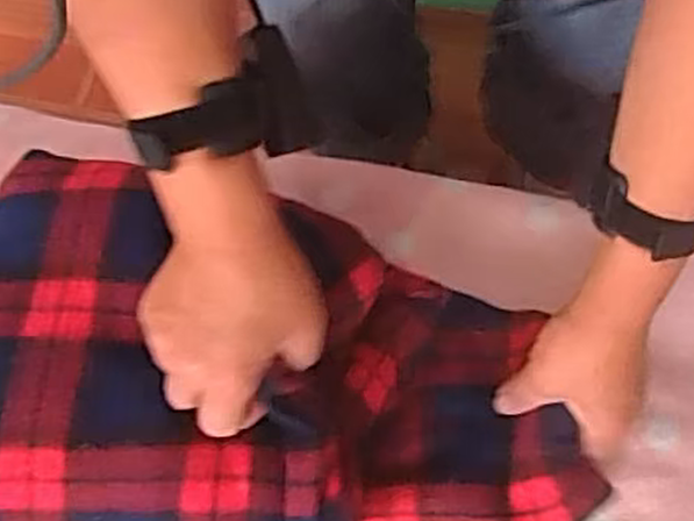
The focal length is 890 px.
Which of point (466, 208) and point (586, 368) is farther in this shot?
point (466, 208)

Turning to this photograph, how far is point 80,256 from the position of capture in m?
0.55

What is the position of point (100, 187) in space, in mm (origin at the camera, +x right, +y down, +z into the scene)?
(-150, -45, 566)

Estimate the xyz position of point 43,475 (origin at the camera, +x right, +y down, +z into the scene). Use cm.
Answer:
(-16.4, 11.6, 51.6)

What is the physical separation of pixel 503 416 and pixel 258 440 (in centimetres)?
15.2

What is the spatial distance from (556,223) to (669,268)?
17.8cm

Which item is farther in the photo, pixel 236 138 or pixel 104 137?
pixel 104 137

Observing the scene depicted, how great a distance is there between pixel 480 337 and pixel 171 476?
206mm

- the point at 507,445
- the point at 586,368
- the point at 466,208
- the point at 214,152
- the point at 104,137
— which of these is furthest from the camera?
the point at 104,137

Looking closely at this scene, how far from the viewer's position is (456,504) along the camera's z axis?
21.42 inches

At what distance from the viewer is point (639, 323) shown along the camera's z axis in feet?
1.55

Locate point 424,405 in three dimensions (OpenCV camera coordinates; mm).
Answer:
(50, 92, 575)

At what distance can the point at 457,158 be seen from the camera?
1071mm

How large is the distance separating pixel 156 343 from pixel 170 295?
0.03m

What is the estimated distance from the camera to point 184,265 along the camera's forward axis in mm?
469

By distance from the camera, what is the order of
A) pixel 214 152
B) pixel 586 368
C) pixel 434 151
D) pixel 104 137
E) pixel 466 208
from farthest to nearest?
1. pixel 434 151
2. pixel 104 137
3. pixel 466 208
4. pixel 586 368
5. pixel 214 152

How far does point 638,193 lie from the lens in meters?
0.42

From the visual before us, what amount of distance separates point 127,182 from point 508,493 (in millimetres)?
299

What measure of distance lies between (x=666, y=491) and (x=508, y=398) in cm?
11.9

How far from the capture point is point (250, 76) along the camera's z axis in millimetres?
456

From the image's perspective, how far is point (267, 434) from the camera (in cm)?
51.3

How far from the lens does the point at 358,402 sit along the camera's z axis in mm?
559

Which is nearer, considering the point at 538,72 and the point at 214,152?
the point at 214,152
